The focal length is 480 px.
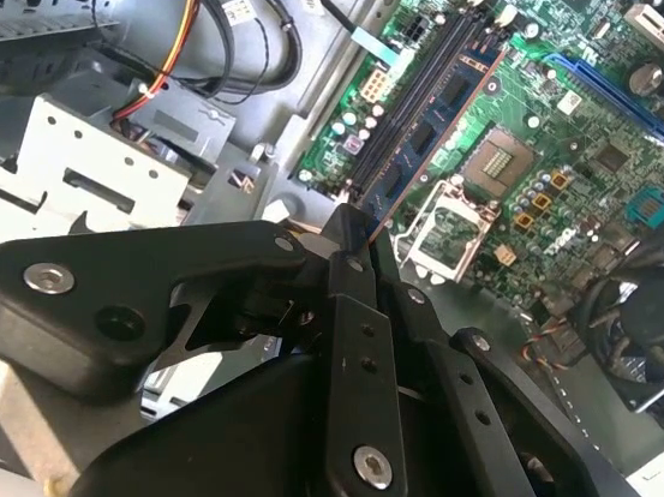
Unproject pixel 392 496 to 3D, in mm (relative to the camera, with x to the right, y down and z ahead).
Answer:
(8, 32, 60)

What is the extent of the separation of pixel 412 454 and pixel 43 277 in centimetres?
6.3

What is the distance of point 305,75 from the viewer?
32.1 centimetres

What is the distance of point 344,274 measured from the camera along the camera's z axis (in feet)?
0.37

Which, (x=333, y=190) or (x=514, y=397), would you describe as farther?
(x=333, y=190)

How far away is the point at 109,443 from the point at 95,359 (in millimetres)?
11

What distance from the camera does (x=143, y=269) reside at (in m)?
0.08

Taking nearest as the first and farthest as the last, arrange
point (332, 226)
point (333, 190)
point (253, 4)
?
point (332, 226)
point (253, 4)
point (333, 190)

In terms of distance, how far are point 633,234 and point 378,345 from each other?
0.32 meters

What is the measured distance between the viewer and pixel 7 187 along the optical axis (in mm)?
192

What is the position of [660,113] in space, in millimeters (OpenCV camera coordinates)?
(220, -91, 311)

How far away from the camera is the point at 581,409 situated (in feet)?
1.04

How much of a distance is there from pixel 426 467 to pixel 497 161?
0.967 ft

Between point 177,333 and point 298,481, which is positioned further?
point 177,333

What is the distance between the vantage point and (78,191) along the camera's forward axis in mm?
193

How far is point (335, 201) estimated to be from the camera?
1.101ft

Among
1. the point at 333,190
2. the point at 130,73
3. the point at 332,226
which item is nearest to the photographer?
the point at 332,226

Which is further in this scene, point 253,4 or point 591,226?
point 591,226

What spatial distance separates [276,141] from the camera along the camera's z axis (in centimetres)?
34.2

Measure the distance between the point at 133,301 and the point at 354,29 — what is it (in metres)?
0.25

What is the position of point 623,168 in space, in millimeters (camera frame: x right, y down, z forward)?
(210, -58, 336)

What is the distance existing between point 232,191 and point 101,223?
0.09 meters

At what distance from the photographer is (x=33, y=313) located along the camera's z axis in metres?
0.06
